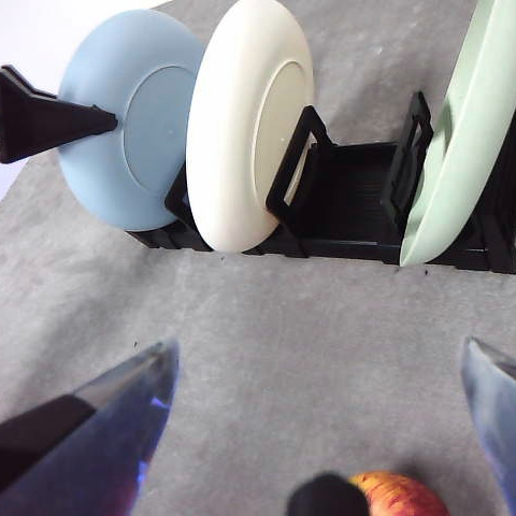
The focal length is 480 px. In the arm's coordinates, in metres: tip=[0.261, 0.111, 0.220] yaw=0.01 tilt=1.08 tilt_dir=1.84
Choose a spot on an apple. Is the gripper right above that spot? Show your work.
Apple: at (399, 496)
Going straight down, the gripper lands at: (471, 499)
Gap right in the picture: about -0.026 m
Gap up in the picture: about -0.007 m
Picture right, in the arm's axes = (cos(yaw), sin(yaw)) = (cos(0.01), sin(0.01)) = (1.000, 0.010)
Picture up, in the arm's axes = (-sin(yaw), cos(yaw)) = (-0.010, 1.000)
Move = gap right * picture right + gap up * picture up = -0.026 * (1.000, 0.010) + (-0.007) * (-0.010, 1.000) = (-0.026, -0.007) m
New position = tip + move = (0.261, 0.111) + (-0.026, -0.007) = (0.235, 0.104) m
Distance to move = sqrt((-0.026)^2 + (-0.007)^2) = 0.027 m
Lined up (within 0.02 m)? 0.027 >= 0.02, so no
